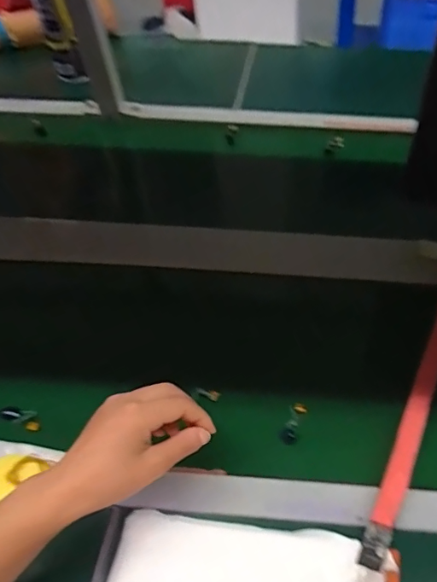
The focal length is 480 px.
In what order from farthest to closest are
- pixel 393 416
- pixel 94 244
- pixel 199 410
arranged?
pixel 94 244
pixel 393 416
pixel 199 410

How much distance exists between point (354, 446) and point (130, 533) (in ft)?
0.77

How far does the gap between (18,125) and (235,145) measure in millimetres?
420

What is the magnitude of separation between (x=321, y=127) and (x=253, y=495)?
729 mm

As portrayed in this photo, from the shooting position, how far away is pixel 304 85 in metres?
1.13

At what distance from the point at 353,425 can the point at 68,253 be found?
0.48 m

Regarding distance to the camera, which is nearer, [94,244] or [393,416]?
[393,416]

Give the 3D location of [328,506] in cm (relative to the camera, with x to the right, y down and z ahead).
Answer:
(10.4, 20.6, 40.9)

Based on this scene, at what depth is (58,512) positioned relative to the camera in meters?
0.35

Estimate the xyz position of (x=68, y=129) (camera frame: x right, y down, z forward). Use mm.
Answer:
(-264, -271, 1068)

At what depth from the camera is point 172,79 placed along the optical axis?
4.233 ft

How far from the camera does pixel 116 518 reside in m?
0.43

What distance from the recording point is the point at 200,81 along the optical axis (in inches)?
50.41

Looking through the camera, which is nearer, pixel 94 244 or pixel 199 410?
pixel 199 410

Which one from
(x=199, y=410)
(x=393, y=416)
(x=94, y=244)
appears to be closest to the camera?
(x=199, y=410)

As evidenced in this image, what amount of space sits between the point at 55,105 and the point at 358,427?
89.1 cm

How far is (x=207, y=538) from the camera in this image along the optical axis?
39.6 cm

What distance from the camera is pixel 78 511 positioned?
354 millimetres

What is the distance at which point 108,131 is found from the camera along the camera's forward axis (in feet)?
3.37

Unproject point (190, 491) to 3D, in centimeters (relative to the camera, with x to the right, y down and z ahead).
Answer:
(-2.8, 19.9, 44.2)

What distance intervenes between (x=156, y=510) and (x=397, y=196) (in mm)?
533

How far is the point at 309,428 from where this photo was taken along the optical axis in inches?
19.24
